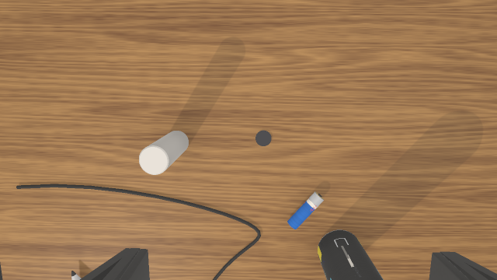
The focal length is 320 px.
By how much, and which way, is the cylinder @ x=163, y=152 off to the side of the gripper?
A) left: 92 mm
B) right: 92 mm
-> A
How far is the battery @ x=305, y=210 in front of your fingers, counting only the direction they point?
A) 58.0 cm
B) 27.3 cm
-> B
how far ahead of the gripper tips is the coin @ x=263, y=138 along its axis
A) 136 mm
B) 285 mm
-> B
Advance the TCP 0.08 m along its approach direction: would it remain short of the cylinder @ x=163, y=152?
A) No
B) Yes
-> B
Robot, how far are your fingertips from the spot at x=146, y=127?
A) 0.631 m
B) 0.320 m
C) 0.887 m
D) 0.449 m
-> B
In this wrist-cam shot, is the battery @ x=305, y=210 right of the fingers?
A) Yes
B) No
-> A
